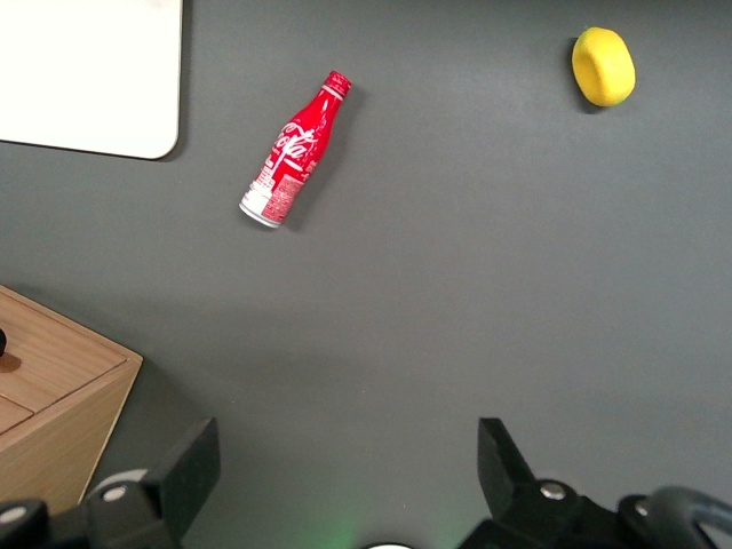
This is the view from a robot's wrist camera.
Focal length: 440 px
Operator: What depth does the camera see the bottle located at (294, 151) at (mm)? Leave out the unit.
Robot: 485
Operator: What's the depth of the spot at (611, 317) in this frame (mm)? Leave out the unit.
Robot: 552
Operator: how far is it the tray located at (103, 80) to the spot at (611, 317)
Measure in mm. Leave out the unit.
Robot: 687
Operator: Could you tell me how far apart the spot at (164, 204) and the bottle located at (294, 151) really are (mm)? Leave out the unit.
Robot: 192
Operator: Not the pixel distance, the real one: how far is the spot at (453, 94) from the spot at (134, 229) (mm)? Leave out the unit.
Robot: 427
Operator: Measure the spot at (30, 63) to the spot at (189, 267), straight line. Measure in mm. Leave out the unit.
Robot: 303
